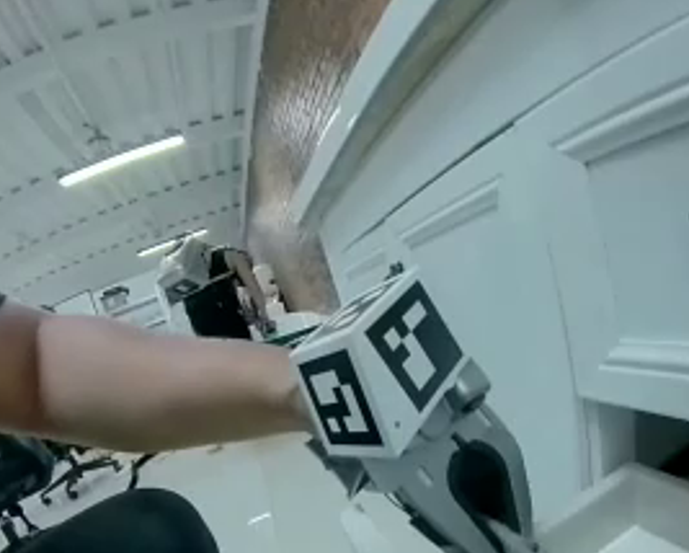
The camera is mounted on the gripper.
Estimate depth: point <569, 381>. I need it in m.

Approximately 0.286 m.

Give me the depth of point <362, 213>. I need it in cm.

It's 64.7 cm away.

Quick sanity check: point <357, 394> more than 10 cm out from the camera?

yes

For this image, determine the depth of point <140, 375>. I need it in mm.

Looks like 260 mm.

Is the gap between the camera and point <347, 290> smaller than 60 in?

yes

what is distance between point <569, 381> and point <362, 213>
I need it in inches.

Looks like 17.0 in.

